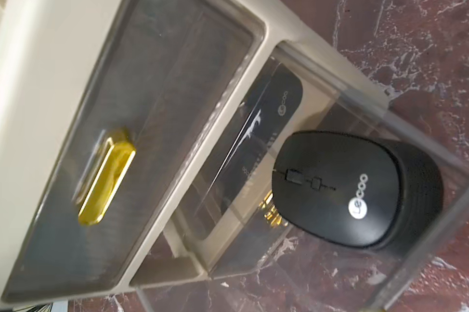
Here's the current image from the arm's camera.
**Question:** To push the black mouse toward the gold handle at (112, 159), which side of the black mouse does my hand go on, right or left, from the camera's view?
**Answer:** Right.

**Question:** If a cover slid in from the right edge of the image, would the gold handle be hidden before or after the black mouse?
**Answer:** After.

